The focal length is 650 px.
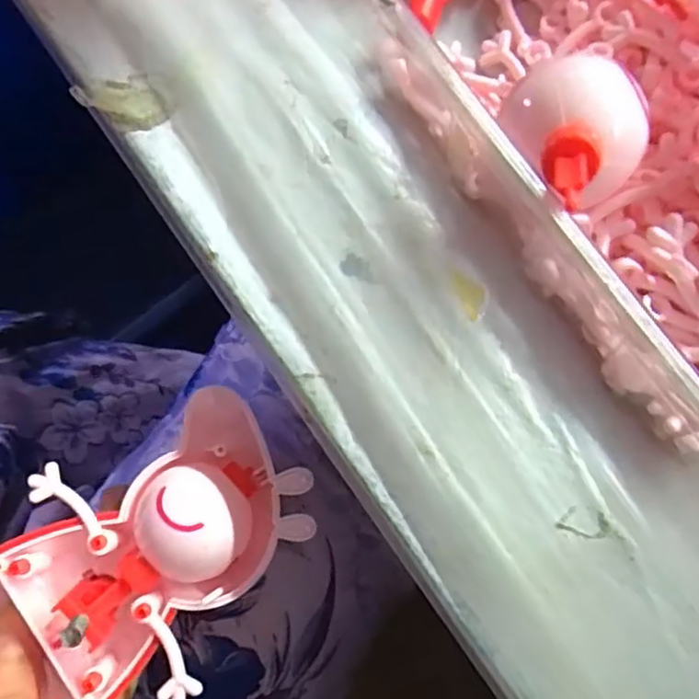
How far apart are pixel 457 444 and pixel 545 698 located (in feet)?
0.192

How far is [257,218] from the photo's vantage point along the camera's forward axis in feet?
0.591

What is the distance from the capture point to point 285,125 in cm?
19.2

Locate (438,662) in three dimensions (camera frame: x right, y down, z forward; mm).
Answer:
(113, 400, 825)

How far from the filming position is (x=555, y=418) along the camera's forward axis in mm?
164

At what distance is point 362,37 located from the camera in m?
0.199

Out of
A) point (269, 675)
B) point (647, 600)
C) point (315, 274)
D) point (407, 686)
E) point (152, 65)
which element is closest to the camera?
point (647, 600)

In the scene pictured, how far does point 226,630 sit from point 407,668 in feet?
2.255

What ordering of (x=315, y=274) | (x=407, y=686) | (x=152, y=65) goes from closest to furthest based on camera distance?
1. (x=315, y=274)
2. (x=152, y=65)
3. (x=407, y=686)

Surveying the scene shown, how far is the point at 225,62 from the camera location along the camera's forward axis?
0.199 m

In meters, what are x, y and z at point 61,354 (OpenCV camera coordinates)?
(-0.195, 0.003, 0.438)

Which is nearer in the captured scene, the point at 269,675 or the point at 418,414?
the point at 418,414

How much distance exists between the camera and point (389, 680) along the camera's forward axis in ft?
2.711

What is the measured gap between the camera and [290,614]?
0.230m

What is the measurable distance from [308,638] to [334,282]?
0.138 m

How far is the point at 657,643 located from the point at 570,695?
0.024 metres

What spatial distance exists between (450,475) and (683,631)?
0.206 feet

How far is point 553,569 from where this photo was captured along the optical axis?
0.152m

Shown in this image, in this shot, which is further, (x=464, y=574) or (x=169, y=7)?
(x=169, y=7)

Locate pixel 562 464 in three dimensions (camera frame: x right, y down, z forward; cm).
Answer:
(5.3, 2.8, 16.0)

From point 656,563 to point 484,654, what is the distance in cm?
4.6

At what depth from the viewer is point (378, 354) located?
16.8 centimetres
